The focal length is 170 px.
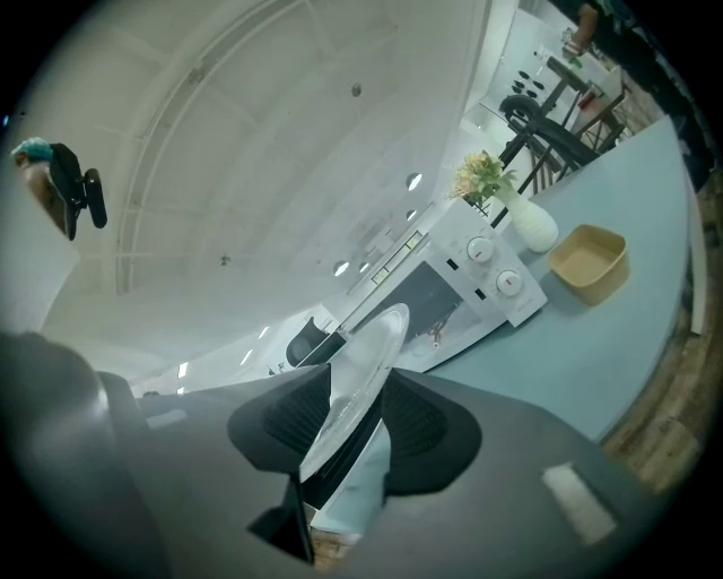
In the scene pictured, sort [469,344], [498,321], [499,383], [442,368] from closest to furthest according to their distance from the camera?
[499,383] < [498,321] < [469,344] < [442,368]

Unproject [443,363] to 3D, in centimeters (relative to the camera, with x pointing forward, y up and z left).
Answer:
(36.6, -19.2, -20.1)

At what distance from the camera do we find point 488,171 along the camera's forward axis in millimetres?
286

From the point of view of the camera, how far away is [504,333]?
269 mm

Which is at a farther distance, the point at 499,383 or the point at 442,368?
the point at 442,368

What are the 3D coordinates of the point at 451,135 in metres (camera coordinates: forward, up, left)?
(2.839, 3.333, -2.057)

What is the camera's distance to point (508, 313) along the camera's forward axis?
9.40 inches

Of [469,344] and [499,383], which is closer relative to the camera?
[499,383]

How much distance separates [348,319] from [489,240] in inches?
13.63

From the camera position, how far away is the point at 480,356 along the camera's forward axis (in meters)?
0.282

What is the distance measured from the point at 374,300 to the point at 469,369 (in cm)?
24.6

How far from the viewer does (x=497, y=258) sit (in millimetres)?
224

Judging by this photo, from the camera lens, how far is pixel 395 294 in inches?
14.13

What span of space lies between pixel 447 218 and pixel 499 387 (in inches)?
10.87

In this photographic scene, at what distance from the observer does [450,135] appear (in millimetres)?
2857

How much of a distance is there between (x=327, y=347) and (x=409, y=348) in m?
0.250

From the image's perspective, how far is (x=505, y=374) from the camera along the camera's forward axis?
203mm

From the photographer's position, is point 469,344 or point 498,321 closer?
point 498,321

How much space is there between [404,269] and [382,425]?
1.185 feet

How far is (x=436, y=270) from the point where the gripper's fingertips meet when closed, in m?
0.262

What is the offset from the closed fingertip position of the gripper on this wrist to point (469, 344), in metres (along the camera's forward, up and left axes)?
(0.209, -0.075, -0.239)

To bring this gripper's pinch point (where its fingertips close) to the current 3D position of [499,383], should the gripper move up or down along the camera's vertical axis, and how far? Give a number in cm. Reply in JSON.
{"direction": "down", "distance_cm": 10.3}

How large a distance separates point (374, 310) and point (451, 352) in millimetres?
202

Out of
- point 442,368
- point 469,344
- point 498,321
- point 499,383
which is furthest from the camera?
point 442,368

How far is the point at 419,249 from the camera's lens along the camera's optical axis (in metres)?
0.305

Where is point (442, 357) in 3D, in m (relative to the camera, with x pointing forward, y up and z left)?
(0.354, -0.170, -0.190)
